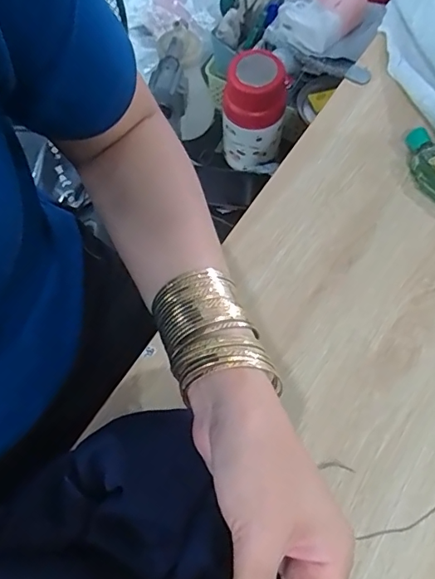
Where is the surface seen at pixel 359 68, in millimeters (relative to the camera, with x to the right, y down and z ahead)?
(142, -222, 494)

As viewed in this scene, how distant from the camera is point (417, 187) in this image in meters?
0.43

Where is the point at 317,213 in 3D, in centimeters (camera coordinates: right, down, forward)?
(8.7, -6.6, 42.8)

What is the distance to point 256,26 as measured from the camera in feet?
2.75

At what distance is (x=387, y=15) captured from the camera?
21.24 inches

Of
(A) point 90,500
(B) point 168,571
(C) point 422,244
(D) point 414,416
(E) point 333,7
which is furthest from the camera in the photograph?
(E) point 333,7

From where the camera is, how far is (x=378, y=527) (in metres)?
0.33

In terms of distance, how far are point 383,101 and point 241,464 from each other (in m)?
0.41

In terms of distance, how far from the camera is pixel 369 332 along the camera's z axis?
0.38 meters

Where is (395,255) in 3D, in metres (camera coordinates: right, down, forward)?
(0.148, -0.028, 0.409)

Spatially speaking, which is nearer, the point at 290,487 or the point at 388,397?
the point at 290,487

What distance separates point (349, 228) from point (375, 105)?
14.5 cm

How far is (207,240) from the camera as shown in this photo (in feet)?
0.98

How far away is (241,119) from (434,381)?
532 mm

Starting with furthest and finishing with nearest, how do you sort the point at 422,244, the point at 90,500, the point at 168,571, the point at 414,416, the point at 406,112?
the point at 406,112, the point at 422,244, the point at 414,416, the point at 90,500, the point at 168,571

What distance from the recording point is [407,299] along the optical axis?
390 millimetres

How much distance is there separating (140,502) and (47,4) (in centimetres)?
25.7

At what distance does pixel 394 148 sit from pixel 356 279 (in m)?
0.14

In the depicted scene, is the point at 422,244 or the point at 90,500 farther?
the point at 422,244

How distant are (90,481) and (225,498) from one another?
0.13 meters

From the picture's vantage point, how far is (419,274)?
398 millimetres

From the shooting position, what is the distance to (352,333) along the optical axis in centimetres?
38.0
